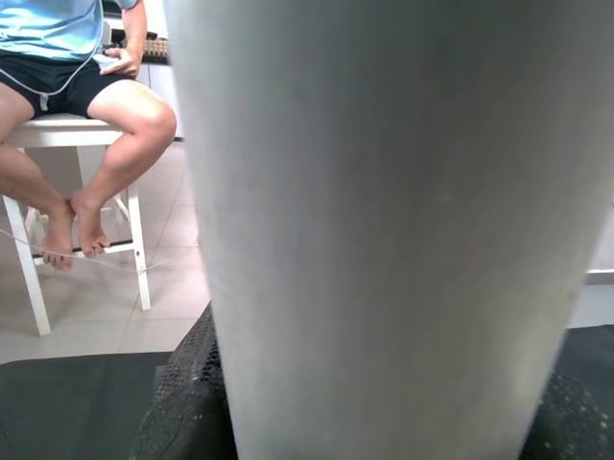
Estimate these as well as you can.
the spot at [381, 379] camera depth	5.6 centimeters
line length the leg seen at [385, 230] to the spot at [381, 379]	2.4 centimeters
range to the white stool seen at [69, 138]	99.2 centimeters
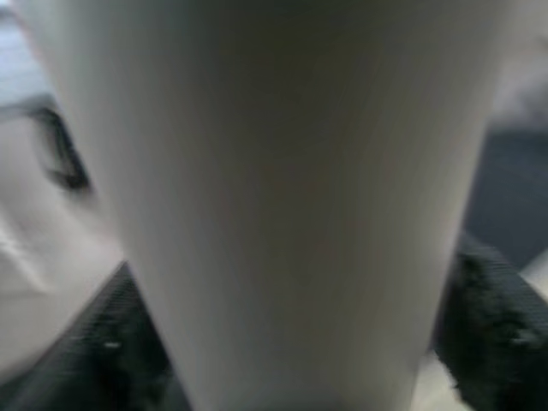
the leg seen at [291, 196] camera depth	4.7 centimeters
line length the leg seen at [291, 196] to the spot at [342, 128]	1.1 centimeters
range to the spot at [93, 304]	6.6 centimeters
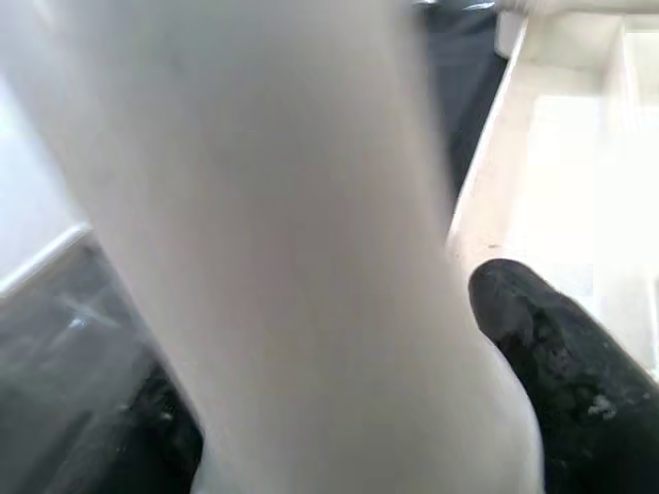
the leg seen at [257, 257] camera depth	7.2 centimeters
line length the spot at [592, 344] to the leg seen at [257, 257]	5.5 centimeters
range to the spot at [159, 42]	7.0 centimeters
